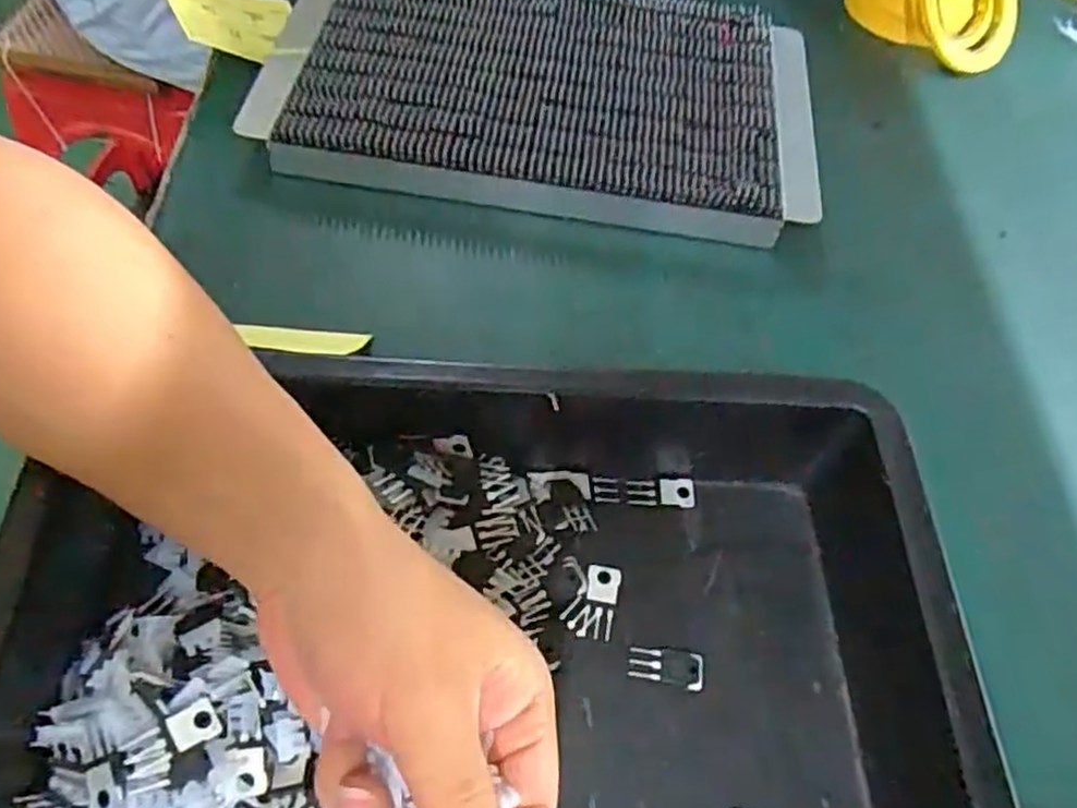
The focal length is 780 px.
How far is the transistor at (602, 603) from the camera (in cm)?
36.6
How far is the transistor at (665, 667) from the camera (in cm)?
35.6
